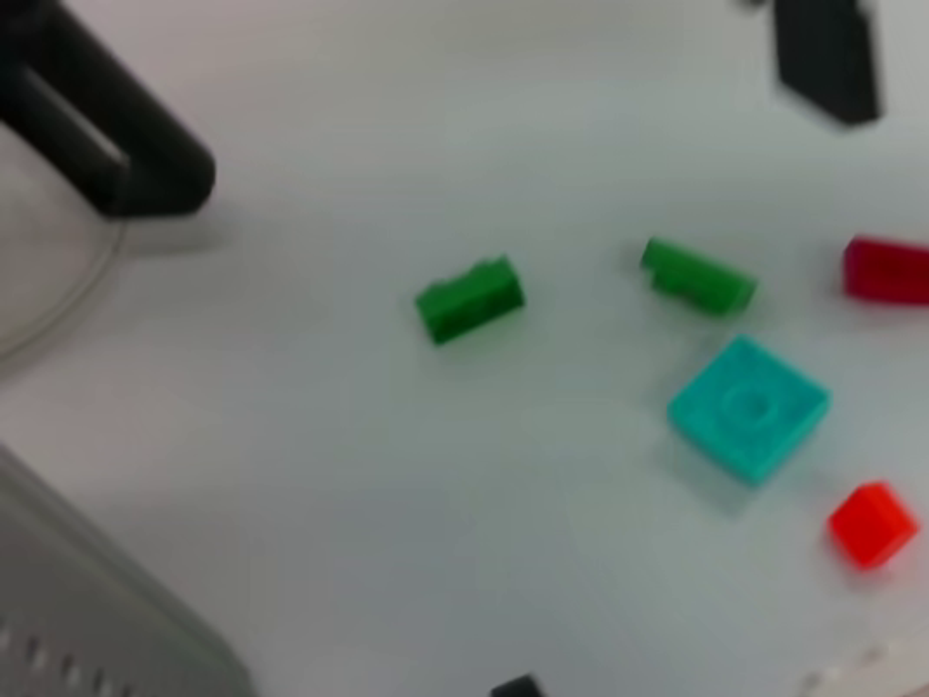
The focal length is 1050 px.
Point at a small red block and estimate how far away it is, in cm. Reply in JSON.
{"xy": [874, 525], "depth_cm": 26.2}
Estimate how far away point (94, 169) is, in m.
0.334
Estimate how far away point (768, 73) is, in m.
0.362
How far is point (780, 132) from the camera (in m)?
0.349
